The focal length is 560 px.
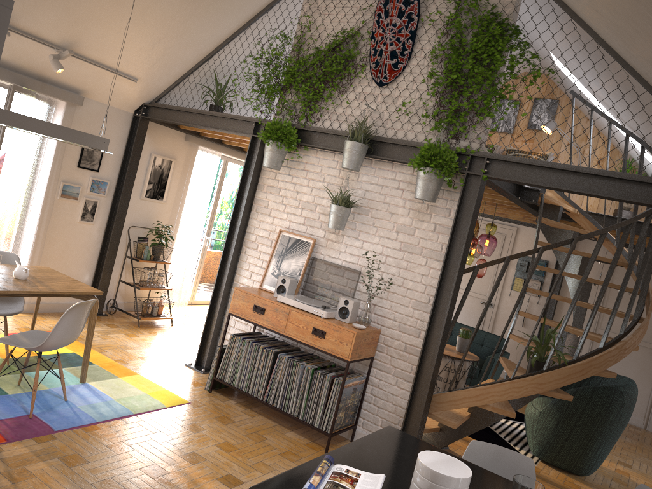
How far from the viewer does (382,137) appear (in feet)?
15.9

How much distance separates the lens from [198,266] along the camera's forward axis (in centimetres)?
830

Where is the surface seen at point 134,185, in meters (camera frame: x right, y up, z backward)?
(-2.30, 0.42, -6.79)

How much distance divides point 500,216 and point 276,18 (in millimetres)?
4555

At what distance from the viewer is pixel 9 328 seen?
17.6 feet

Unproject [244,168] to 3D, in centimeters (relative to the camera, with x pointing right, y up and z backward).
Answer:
(-80, 51, -556)

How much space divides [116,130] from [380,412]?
424 cm

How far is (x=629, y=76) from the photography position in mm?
4189

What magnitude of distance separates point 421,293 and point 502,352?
1.31 meters

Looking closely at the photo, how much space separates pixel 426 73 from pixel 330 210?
1413mm

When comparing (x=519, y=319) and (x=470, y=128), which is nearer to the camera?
(x=470, y=128)

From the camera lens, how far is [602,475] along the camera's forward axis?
5.37 m

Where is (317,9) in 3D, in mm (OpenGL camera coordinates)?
(-83, 2031, -5438)

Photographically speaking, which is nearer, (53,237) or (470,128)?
(470,128)

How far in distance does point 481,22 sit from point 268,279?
9.40 ft

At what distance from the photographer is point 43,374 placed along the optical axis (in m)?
4.44

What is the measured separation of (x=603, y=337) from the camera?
4.42 m

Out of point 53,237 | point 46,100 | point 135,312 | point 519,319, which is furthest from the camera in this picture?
point 519,319

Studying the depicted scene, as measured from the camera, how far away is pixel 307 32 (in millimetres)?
5468

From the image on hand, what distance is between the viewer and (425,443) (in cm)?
243

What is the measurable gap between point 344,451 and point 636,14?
267cm

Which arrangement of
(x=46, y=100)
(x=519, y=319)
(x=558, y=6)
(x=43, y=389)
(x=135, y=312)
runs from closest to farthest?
(x=43, y=389)
(x=558, y=6)
(x=46, y=100)
(x=135, y=312)
(x=519, y=319)
